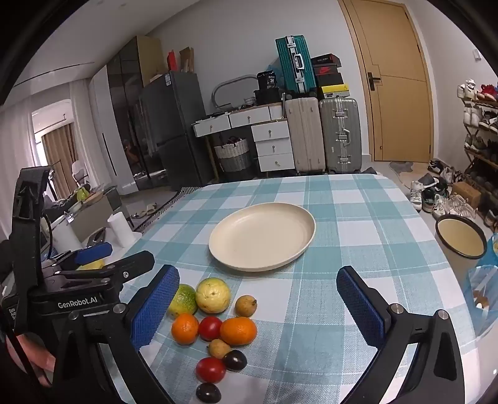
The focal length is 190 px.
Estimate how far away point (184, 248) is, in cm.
42.6
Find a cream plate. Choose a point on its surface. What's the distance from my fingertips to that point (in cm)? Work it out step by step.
Where the fingertips would meet: pixel (259, 267), depth ≈ 12.9 cm
Cream plate: pixel (263, 236), depth ≈ 40.4 cm
Forward = object depth − fingertip depth = 40.4 − 12.9 = 27.5 cm
Right of the fingertips ≈ 1.1 cm
Down from the fingertips ≈ 0.9 cm
Distance = √(forward² + right² + down²) = √(27.5² + 1.1² + 0.9²) = 27.5 cm
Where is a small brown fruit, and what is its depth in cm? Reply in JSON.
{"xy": [246, 305], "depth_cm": 24.3}
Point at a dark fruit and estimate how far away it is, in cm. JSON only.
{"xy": [236, 361], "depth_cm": 17.2}
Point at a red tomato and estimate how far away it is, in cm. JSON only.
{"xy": [210, 369], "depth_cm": 15.8}
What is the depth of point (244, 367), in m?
0.173
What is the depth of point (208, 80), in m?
2.074
